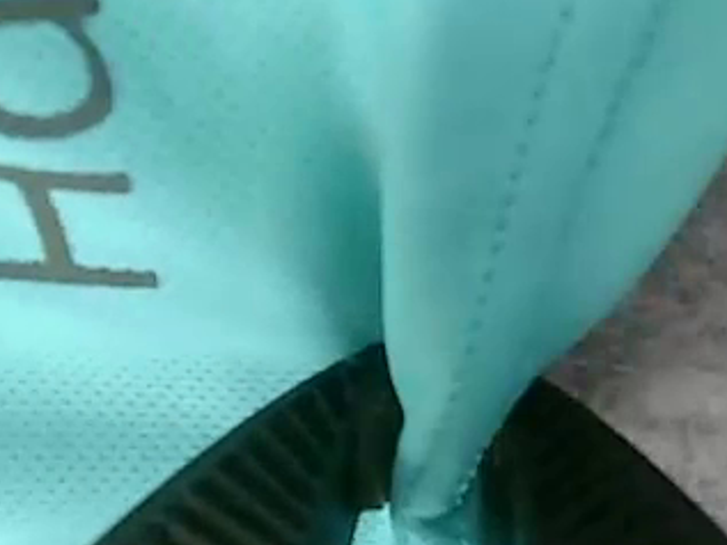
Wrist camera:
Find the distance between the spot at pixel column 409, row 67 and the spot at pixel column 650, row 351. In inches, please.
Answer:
2.0 in
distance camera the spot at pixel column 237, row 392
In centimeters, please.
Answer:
14.3 cm
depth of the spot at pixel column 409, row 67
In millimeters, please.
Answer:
109 mm
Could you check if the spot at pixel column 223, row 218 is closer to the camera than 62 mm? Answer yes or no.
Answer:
no
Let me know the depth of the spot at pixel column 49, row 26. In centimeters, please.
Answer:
12.0 cm
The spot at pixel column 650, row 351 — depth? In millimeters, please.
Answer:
132 mm
